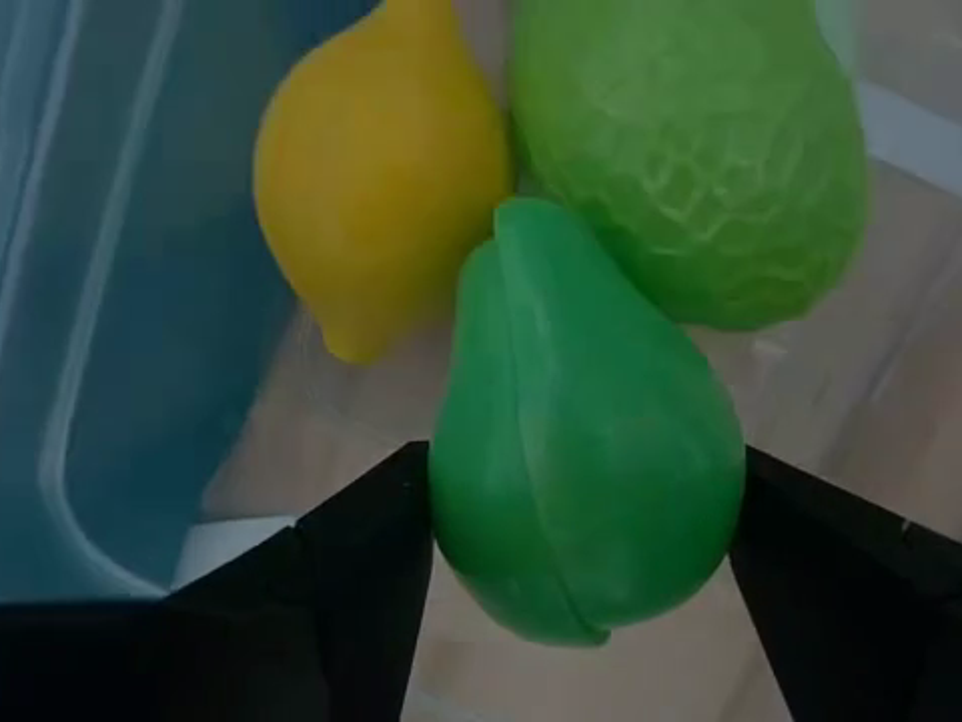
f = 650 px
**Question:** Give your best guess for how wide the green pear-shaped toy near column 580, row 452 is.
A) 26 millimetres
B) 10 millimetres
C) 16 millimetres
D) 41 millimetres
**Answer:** D) 41 millimetres

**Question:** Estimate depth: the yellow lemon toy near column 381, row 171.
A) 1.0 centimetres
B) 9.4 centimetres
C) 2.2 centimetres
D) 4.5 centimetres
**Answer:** B) 9.4 centimetres

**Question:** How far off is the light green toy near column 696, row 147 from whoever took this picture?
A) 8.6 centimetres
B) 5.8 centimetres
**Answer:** A) 8.6 centimetres

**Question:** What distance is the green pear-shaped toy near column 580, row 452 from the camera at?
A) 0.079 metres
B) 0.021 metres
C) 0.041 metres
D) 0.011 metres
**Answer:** A) 0.079 metres

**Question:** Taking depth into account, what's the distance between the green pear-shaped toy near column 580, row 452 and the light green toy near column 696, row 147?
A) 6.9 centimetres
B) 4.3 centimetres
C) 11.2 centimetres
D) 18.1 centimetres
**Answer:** B) 4.3 centimetres

